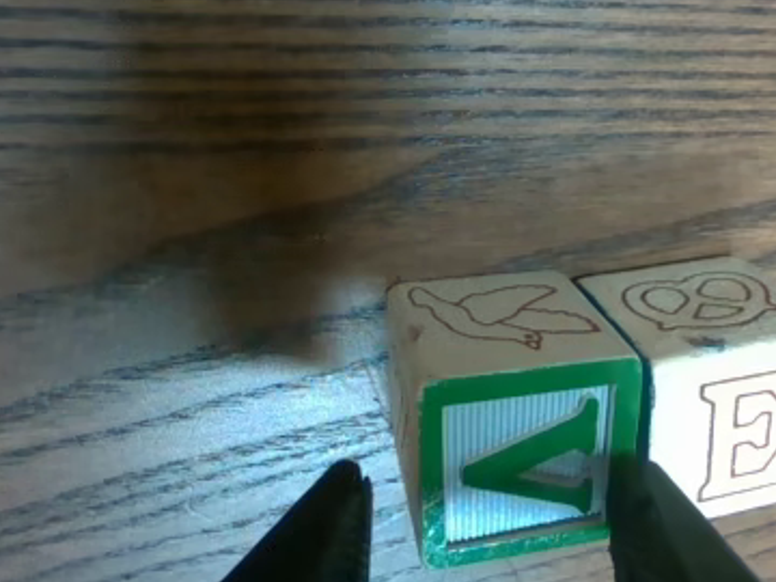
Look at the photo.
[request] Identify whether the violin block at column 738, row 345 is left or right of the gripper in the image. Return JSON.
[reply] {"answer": "right"}
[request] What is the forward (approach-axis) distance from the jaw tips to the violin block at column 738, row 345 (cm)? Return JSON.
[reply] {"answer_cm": 0.9}
